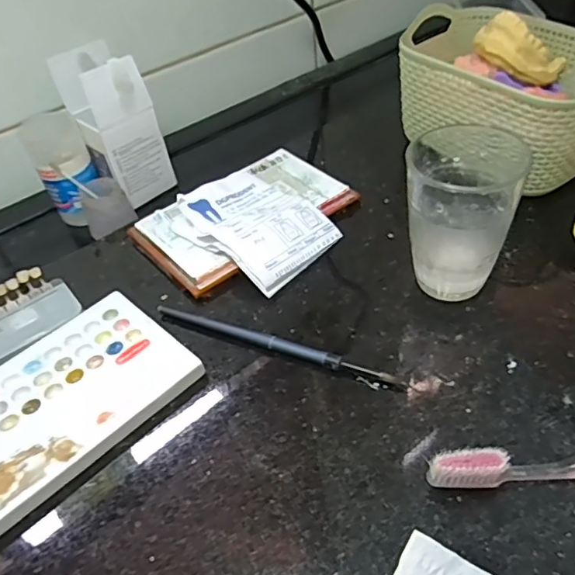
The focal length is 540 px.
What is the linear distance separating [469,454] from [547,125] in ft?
0.782

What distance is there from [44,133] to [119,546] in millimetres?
326

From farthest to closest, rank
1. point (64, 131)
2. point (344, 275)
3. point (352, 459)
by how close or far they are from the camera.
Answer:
1. point (64, 131)
2. point (344, 275)
3. point (352, 459)

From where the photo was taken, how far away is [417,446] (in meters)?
0.274

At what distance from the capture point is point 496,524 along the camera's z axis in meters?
0.240

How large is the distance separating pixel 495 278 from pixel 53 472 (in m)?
0.289

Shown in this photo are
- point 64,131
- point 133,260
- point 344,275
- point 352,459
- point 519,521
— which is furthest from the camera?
point 64,131

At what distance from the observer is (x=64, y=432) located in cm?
29.5

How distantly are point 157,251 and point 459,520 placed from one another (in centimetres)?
27.0

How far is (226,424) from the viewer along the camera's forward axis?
11.78 inches

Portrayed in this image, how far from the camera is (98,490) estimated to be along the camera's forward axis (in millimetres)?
280

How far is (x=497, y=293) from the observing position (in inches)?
13.54

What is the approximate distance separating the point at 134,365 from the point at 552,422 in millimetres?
240

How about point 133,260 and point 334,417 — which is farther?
point 133,260

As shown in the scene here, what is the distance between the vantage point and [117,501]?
27.4cm

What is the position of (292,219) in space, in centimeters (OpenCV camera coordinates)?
(0.5, -4.8, 39.2)

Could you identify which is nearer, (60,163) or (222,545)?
(222,545)

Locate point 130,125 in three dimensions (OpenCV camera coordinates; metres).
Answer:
(-0.124, -0.128, 0.449)

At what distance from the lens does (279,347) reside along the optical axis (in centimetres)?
32.5

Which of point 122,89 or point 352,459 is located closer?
point 352,459

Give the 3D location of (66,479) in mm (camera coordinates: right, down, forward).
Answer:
(-114, 100, 281)

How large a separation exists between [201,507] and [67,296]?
0.190m

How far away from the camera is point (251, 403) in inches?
12.08
